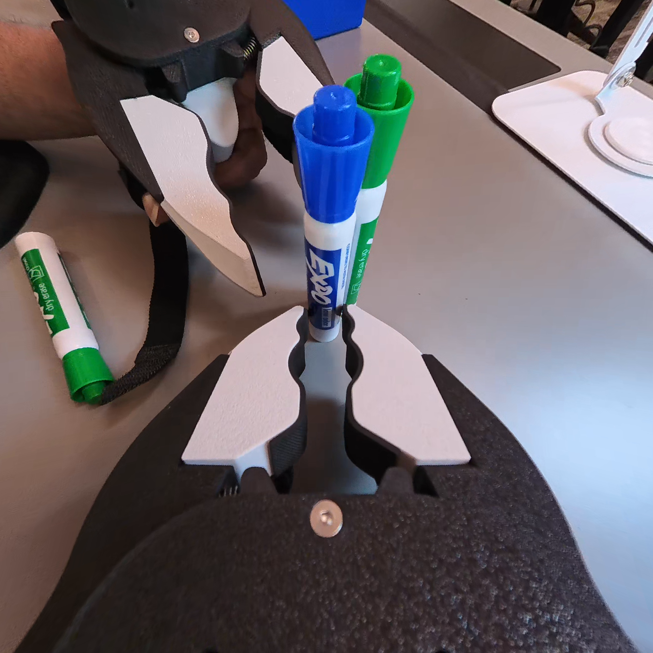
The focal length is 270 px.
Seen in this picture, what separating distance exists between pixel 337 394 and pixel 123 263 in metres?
0.17

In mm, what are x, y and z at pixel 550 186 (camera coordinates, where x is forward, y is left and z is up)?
(227, -186, 116)

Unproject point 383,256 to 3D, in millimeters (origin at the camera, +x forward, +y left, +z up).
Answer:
(193, -40, 49)

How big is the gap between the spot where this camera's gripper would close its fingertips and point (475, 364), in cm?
9.5

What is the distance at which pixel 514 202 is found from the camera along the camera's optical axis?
8.58 inches

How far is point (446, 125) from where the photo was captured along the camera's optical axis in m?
0.26

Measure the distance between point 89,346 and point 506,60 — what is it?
18.97 inches

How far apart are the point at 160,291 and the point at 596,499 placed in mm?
263

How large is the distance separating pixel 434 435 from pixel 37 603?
177 mm

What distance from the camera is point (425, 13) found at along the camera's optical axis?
0.35m

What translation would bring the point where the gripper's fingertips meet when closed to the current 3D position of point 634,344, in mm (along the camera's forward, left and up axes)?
(26, -192, -19)

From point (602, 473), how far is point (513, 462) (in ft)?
0.44

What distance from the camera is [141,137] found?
112 mm

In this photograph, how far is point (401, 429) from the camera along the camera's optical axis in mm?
70

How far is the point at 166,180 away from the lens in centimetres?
11.4

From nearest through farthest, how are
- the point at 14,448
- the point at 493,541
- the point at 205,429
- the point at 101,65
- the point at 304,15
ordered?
the point at 493,541 → the point at 205,429 → the point at 101,65 → the point at 14,448 → the point at 304,15

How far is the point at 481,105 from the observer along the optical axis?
0.890 ft

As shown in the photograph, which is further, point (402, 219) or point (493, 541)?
point (402, 219)

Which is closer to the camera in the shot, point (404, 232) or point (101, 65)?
point (101, 65)

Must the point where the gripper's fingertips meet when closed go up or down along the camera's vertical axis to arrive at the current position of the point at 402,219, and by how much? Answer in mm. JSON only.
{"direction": "up", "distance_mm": 72}

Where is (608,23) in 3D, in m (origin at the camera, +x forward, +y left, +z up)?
(1.163, -1.199, 1.287)

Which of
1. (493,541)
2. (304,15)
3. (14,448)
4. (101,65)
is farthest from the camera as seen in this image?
(304,15)

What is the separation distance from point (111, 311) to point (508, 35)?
52.1 centimetres

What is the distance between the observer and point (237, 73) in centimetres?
13.1

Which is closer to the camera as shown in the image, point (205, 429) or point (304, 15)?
point (205, 429)

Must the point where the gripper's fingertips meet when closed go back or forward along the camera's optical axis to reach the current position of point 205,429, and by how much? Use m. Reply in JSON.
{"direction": "back", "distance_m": 0.074}

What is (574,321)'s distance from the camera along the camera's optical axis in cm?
17.6
